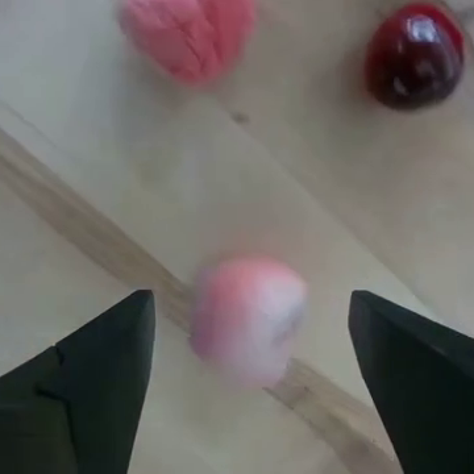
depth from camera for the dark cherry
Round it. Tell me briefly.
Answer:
Its depth is about 10cm.
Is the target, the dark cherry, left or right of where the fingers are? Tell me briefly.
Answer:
Should be right.
